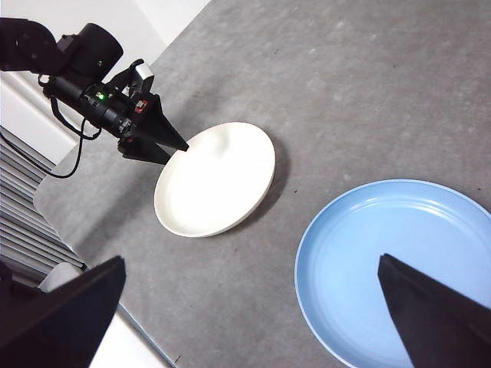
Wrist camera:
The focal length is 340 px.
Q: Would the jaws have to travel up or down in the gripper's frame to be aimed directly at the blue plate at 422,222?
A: For pointing at the blue plate at 422,222, the required vertical shift in gripper coordinates is down.
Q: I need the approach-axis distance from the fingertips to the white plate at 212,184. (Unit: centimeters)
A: It's 38.5 cm.
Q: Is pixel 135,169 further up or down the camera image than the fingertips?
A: In the camera image, pixel 135,169 appears further up.
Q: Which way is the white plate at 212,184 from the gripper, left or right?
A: Left, as far as I can tell.
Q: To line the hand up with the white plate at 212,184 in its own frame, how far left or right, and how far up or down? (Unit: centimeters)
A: You'd move 6.0 cm to the left and 12.0 cm down.
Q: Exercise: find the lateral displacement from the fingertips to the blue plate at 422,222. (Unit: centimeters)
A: Estimate: 17.6 cm to the right.
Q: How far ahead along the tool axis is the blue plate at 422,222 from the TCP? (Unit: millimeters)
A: Approximately 217 mm.
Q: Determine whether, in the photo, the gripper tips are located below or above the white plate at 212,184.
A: The gripper tips appear below the white plate at 212,184 in the photo.
